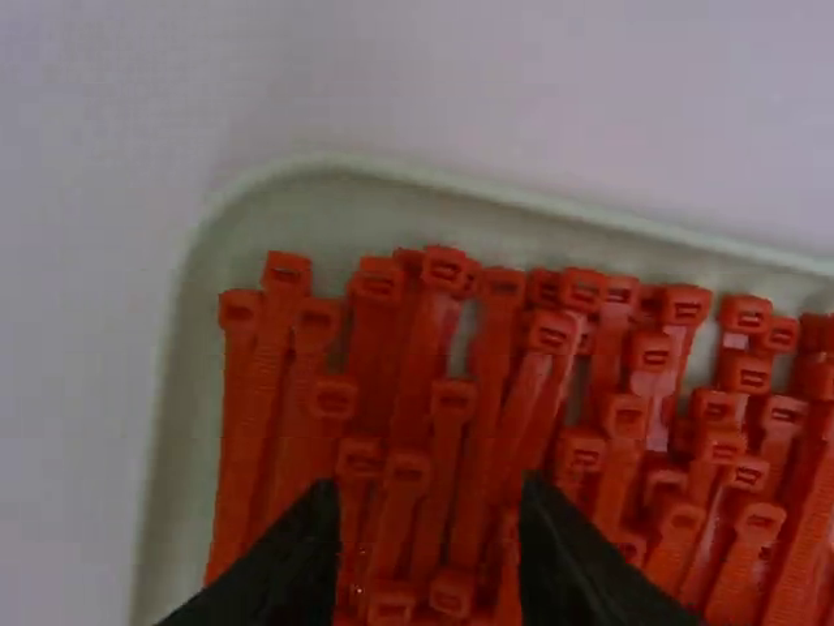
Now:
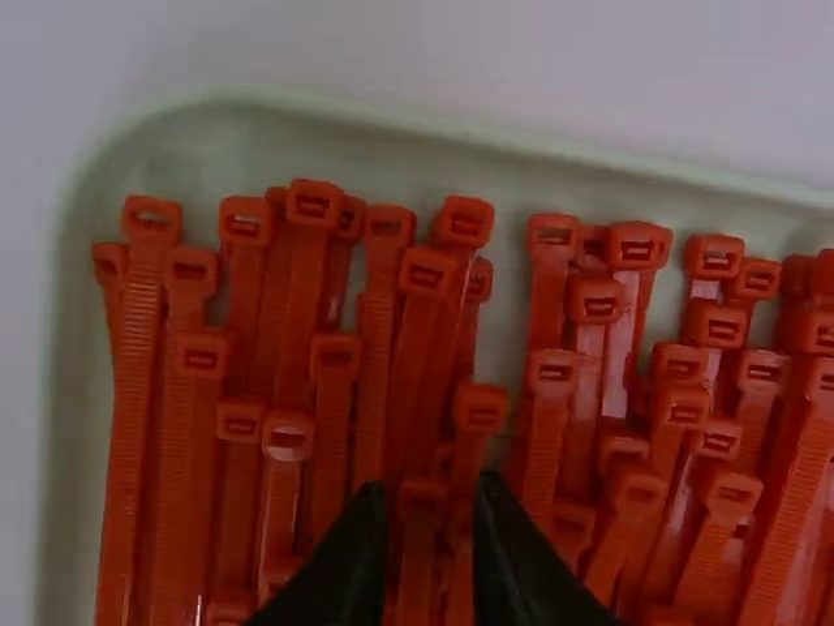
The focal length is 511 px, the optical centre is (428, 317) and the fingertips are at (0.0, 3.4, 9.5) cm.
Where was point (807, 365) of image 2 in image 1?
[823, 411]
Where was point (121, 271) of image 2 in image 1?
[256, 319]
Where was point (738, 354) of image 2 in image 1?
[763, 399]
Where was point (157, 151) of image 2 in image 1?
[279, 206]
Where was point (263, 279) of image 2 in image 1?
[383, 330]
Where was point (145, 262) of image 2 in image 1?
[277, 311]
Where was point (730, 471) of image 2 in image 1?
[758, 501]
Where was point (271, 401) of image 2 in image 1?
[387, 440]
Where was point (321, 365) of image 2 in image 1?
[441, 410]
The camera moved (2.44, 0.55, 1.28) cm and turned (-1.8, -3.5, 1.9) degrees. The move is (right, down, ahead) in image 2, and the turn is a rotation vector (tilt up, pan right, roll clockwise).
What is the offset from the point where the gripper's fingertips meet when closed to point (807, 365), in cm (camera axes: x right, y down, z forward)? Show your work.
Match in image 1: (823, 411)
Lens distortion: small
Corrected for the turn = (823, 411) rotated by (1.8, 3.5, -1.9) degrees = (876, 385)
Shift in x = 876 - 807 = 69 px
Pixels from centre = 876 - 428 = 448 px
Depth = (focal length * move right - pixels from centre * move ahead) / shift = (511 * 2.44 - 448 * 1.28) / 69 = (1246.84 - 573.44) / 69 = 673.4 / 69 = 9.8 cm
Right of the camera = (x - centre x) * depth / focal length = (807 - 428) * 9.8 / 511 = 7.3 cm
Down from the camera = (y - centre y) * depth / focal length = (365 - 317) * 9.8 / 511 = 0.9 cm
Offset = (right, down, depth) - fingertips = (7.3, 0.9, 9.8) - (0.0, 3.4, 9.5) = (7.3, -2.5, 0.3) cm
Would closing now pinch that exact spot? no
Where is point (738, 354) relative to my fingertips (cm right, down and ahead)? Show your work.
Match in image 1: (763, 399)
Lens distortion: small
Corrected for the turn = (763, 399) rotated by (1.8, 3.5, -1.9) degrees = (810, 374)
Shift in x = 810 - 738 = 72 px
Pixels from centre = 810 - 428 = 382 px
Depth = (focal length * move right - pixels from centre * move ahead) / shift = (511 * 2.44 - 382 * 1.28) / 72 = (1246.84 - 488.96) / 72 = 757.88 / 72 = 10.5 cm
Right of the camera = (x - centre x) * depth / focal length = (738 - 428) * 10.5 / 511 = 6.4 cm
Down from the camera = (y - centre y) * depth / focal length = (354 - 317) * 10.5 / 511 = 0.8 cm
Offset = (right, down, depth) - fingertips = (6.4, 0.8, 10.5) - (0.0, 3.4, 9.5) = (6.4, -2.6, 1.0) cm
Would closing now pinch that exact spot? no
